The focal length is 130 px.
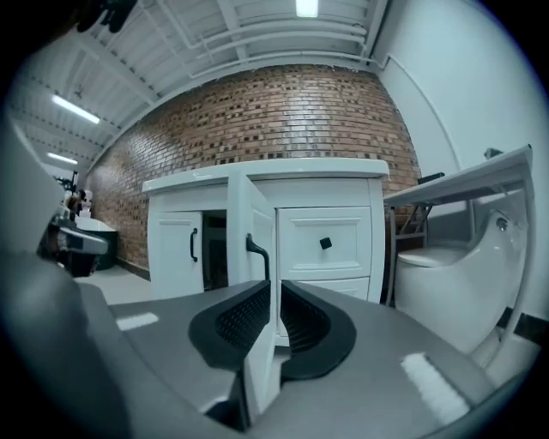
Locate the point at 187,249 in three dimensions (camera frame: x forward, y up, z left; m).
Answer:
(0.432, -0.122, 0.334)

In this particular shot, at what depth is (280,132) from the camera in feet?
2.927

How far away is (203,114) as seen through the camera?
3.403ft

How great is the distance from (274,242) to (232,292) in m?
0.307

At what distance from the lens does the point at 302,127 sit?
2.845 feet

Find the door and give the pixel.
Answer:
(250,224)

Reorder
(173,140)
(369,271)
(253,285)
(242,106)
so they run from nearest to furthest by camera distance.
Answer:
(253,285) < (369,271) < (242,106) < (173,140)

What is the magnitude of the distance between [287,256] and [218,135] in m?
1.166

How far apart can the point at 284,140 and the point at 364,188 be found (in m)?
0.750

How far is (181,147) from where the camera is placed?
3.441ft

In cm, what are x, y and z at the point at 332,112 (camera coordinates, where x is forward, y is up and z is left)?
(83.2, 84.7, -46.4)

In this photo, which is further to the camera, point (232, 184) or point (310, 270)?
point (310, 270)

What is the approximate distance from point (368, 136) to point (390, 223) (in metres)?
0.675

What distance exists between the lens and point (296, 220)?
0.378 meters

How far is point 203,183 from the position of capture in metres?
0.419

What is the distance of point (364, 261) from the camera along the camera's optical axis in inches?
13.18

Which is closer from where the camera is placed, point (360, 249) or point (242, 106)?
point (360, 249)

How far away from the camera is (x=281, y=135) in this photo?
2.919ft
